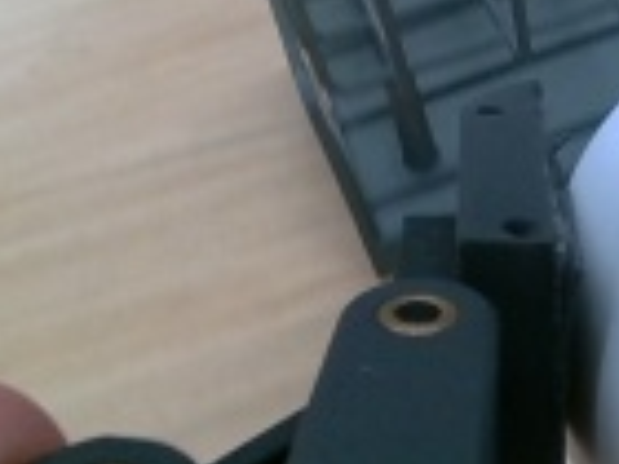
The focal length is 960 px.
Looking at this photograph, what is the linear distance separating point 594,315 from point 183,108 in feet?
0.75

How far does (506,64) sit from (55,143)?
0.14 meters

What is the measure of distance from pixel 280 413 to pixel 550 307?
15.0 cm

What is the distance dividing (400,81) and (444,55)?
0.04 meters

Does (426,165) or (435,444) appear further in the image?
(426,165)

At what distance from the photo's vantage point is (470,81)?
0.24m

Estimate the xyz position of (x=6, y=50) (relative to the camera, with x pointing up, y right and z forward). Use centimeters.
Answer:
(6.2, -10.0, 34.6)

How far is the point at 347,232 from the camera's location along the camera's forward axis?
25.2cm

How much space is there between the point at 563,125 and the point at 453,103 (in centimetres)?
2.8

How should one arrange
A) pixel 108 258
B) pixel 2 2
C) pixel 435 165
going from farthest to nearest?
1. pixel 2 2
2. pixel 108 258
3. pixel 435 165

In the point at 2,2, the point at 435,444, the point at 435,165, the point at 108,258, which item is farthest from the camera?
the point at 2,2

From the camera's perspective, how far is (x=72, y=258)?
0.27 metres

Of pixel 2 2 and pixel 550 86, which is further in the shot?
pixel 2 2

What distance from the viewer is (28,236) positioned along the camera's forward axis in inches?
11.17

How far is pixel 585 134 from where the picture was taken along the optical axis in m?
0.23

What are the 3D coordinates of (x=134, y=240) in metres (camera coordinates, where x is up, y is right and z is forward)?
(-0.002, -0.045, 0.271)

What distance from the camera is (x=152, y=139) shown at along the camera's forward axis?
0.30 meters

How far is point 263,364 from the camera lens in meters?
0.23

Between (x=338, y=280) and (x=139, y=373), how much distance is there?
0.05m

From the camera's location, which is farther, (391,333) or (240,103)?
(240,103)

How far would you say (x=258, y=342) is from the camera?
0.781ft

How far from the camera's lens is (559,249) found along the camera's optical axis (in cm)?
8.0

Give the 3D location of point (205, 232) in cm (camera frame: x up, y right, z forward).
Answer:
(0.0, -2.6, 26.6)
